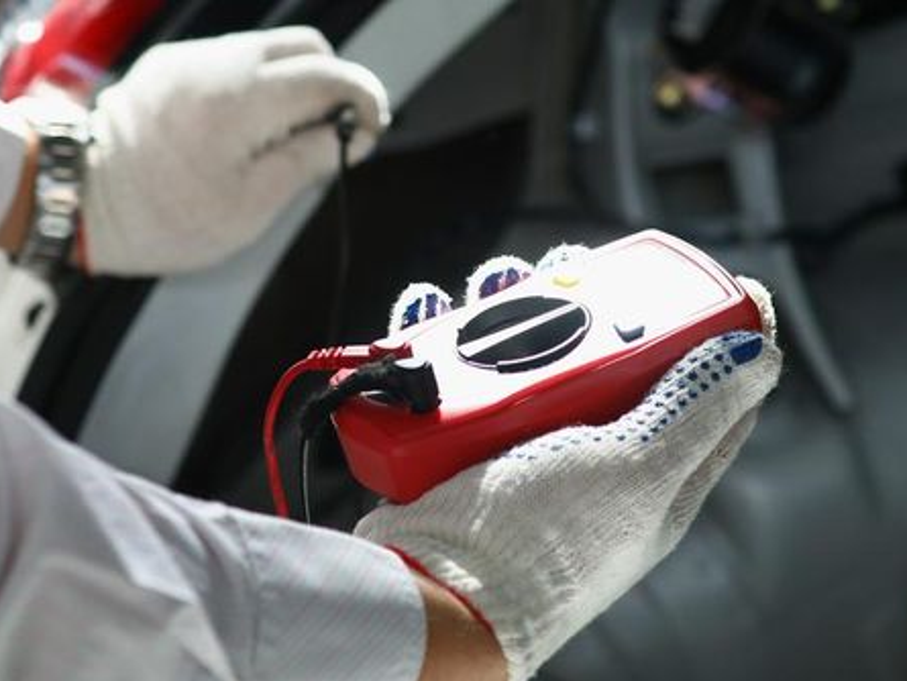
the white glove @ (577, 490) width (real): 5 inches
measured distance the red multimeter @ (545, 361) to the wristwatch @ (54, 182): 14 inches
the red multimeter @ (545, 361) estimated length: 6 inches
